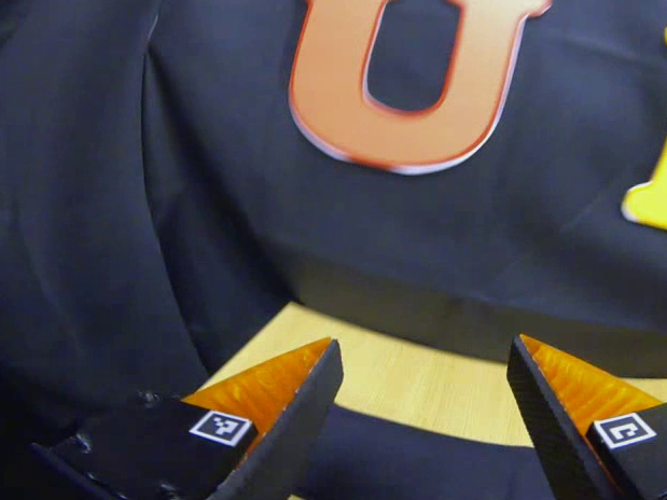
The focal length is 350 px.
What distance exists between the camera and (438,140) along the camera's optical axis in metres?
0.342

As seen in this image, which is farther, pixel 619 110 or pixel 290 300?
pixel 290 300

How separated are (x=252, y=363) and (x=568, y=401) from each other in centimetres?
51.5

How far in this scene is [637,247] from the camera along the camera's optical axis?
274 mm

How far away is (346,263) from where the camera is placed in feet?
1.551

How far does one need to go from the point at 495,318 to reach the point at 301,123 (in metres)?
0.384

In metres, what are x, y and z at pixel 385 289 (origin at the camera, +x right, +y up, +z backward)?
(0.070, -0.062, -0.472)

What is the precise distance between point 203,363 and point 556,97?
0.868m

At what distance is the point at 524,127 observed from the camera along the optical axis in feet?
0.951

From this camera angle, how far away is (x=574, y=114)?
257 millimetres

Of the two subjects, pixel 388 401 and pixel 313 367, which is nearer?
pixel 313 367

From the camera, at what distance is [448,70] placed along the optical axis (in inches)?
11.96

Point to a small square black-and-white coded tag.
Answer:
[222, 428]

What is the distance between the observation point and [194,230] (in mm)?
591

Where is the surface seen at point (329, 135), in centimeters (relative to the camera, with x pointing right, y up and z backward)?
(-1.1, 15.6, -40.0)

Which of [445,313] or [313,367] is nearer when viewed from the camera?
[313,367]

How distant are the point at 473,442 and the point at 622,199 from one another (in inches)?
15.62

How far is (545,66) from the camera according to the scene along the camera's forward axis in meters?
0.250
